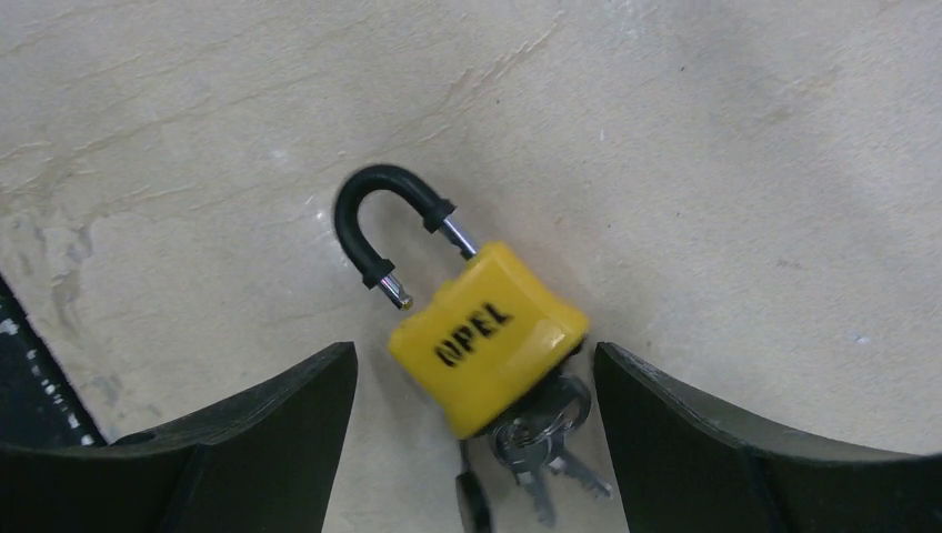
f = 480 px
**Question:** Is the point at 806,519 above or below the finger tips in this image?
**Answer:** Below.

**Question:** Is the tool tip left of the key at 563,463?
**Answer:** Yes.

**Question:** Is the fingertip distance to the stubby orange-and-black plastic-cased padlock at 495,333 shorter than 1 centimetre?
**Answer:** No.

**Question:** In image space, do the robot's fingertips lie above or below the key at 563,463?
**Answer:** Above.

